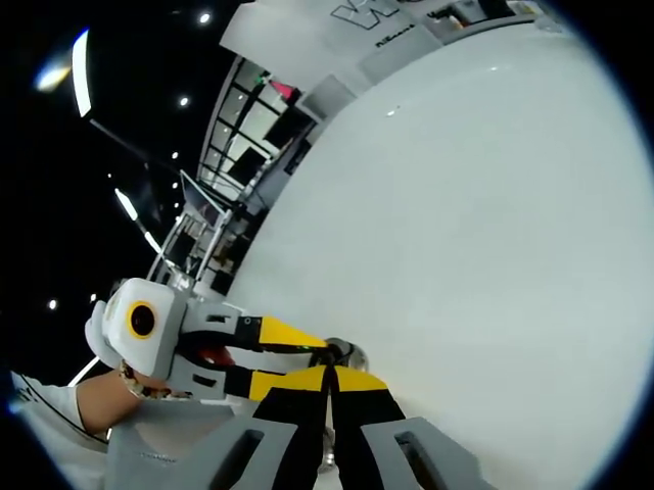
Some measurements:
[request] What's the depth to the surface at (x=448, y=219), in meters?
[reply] 0.144 m or so.
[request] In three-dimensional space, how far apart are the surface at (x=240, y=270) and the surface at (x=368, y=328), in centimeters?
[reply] It comes to 50.7 cm.
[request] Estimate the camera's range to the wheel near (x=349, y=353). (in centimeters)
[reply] The camera is 12.7 cm from the wheel near (x=349, y=353).
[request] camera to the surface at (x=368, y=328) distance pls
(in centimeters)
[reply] About 15.2 cm from the camera.
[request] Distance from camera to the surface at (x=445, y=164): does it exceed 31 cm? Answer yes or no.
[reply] no
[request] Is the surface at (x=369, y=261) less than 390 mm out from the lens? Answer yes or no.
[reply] yes
